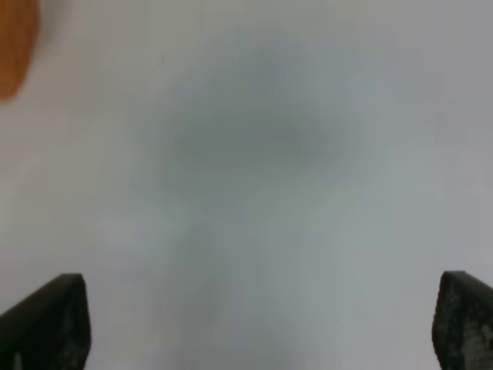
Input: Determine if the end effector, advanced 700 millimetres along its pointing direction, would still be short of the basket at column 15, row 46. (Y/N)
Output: N.
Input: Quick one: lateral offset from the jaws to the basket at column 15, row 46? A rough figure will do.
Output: 182 millimetres to the left or so.
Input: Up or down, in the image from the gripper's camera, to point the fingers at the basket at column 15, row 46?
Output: Should be up.
